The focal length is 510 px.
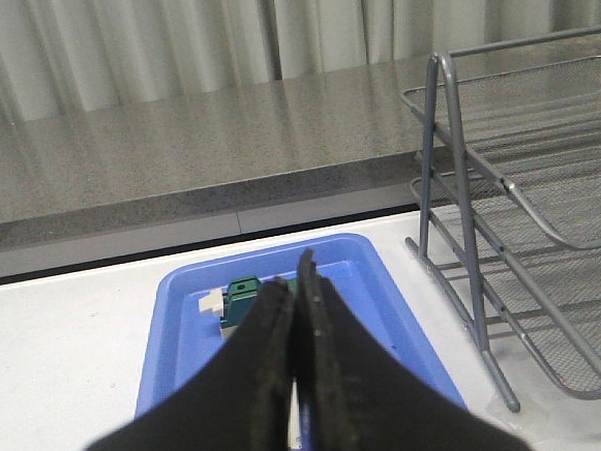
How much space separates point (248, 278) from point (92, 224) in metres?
0.28

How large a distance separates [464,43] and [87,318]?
115.9 centimetres

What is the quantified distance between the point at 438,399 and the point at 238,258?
0.57 meters

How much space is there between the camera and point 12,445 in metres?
0.47

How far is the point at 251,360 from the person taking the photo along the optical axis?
0.08 meters

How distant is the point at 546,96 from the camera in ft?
2.04

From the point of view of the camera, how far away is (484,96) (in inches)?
24.41

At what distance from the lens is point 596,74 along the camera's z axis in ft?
2.04

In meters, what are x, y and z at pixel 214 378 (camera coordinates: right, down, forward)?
(-0.013, 0.023, 0.079)

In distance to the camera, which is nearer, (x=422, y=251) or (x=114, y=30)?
(x=422, y=251)

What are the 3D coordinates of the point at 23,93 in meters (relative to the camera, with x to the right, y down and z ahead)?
(-0.644, -0.306, 1.165)

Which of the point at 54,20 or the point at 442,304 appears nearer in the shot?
the point at 442,304

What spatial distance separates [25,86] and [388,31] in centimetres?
88.5

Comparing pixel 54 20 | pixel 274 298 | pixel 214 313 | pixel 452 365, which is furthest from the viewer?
pixel 54 20

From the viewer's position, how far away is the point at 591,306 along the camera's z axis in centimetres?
49.8

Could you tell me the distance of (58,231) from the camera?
703 millimetres

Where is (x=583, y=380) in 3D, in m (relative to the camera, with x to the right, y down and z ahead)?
(0.218, 0.118, 0.403)

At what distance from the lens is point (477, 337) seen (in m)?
0.47

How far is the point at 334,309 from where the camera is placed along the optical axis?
3.95 inches

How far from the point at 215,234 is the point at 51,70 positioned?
74.3 centimetres

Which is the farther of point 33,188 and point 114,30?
point 114,30

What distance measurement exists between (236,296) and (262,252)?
111 mm

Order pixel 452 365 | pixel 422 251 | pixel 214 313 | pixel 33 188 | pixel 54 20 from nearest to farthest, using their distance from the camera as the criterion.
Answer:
pixel 452 365
pixel 214 313
pixel 422 251
pixel 33 188
pixel 54 20
